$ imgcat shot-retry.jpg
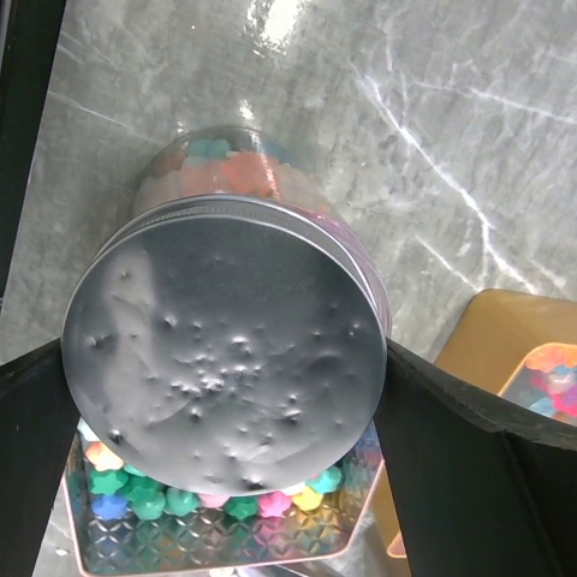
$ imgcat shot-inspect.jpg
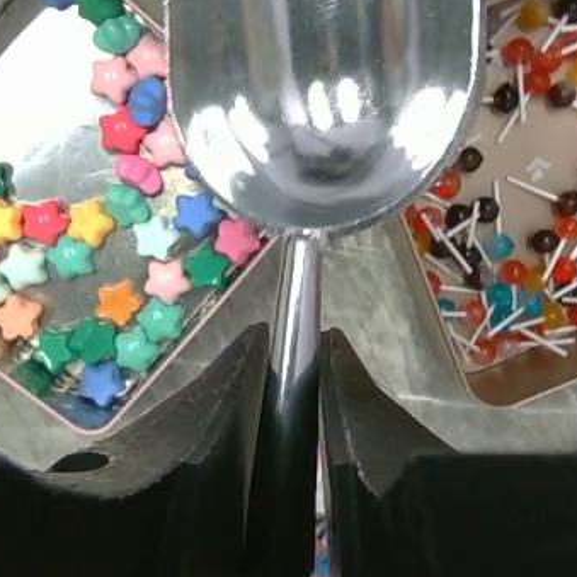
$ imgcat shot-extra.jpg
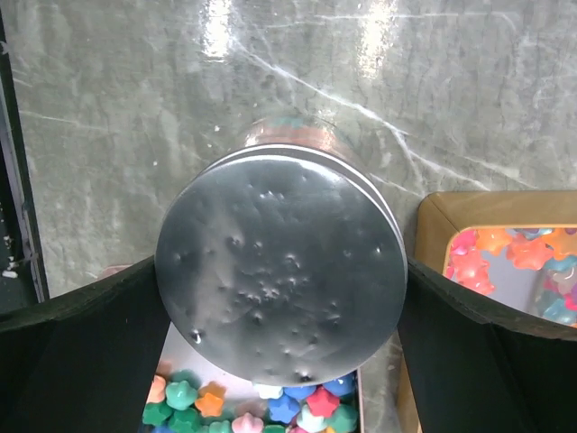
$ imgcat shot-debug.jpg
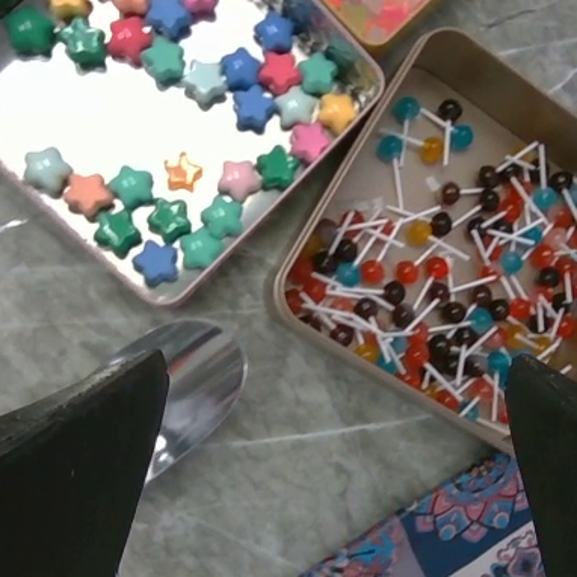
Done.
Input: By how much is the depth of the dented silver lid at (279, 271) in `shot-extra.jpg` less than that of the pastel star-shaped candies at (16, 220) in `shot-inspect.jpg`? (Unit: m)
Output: 0.22 meters
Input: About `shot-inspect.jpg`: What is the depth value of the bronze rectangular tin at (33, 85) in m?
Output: 0.33 meters
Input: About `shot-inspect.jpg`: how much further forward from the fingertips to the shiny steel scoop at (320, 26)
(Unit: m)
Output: 0.03 meters
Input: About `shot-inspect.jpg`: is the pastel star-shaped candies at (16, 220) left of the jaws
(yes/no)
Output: Yes
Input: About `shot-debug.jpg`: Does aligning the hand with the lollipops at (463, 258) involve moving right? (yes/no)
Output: Yes
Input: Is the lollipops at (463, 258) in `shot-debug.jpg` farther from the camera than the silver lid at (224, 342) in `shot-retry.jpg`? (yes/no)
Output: Yes
